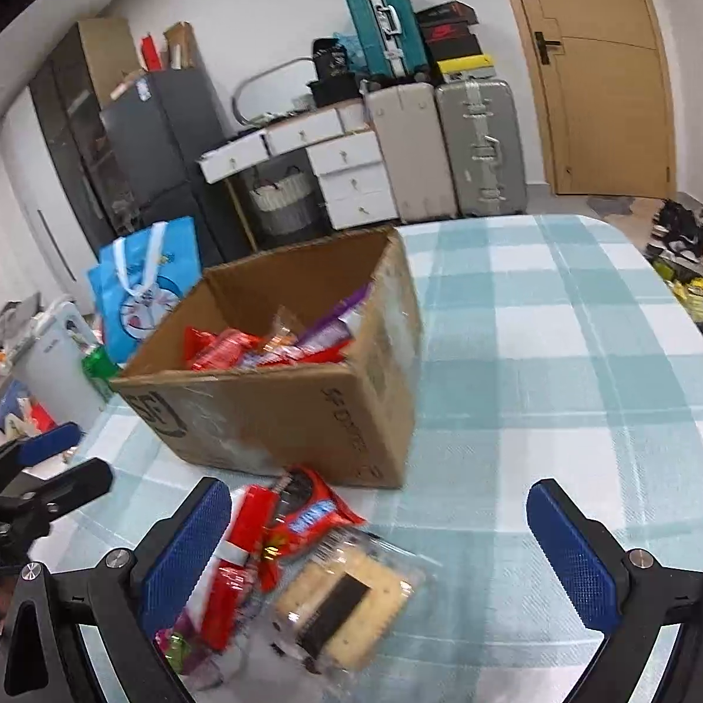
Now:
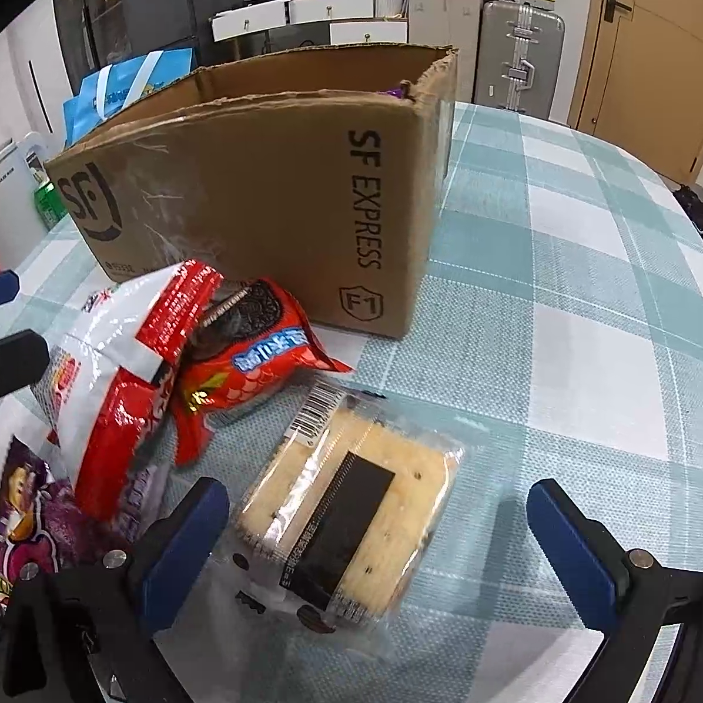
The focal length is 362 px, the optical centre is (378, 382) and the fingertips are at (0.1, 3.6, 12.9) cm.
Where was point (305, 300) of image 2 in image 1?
[331, 473]
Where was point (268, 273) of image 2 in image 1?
[302, 459]
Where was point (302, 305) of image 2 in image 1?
[328, 480]
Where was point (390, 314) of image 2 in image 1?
[387, 475]
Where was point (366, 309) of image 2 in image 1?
[370, 475]
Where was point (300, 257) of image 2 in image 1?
[318, 452]
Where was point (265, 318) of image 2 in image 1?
[304, 495]
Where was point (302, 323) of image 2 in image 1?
[329, 495]
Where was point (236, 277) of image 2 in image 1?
[278, 463]
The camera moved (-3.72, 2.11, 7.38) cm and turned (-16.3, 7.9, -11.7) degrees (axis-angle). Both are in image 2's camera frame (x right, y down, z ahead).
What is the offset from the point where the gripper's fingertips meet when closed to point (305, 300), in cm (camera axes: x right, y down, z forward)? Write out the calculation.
Same point in image 1: (331, 473)
Lens distortion: too large to triangulate
Depth by eye ≈ 16.2 cm
Right of the camera ≈ -3.4 cm
Down from the camera ≈ -3.8 cm
Offset = (right, down, depth) - fingertips = (-3.4, -3.8, 16.2) - (0.1, 3.6, 12.9) = (-3.5, -7.4, 3.3) cm
Between the fingers? no
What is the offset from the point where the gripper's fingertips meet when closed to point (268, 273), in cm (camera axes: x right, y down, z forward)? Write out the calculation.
Same point in image 1: (302, 459)
Lens distortion: too large to triangulate
Depth by eye ≈ 15.2 cm
Right of the camera ≈ -4.9 cm
Down from the camera ≈ -4.9 cm
Offset = (right, down, depth) - fingertips = (-4.9, -4.9, 15.2) - (0.1, 3.6, 12.9) = (-5.0, -8.5, 2.3) cm
Between the fingers? no
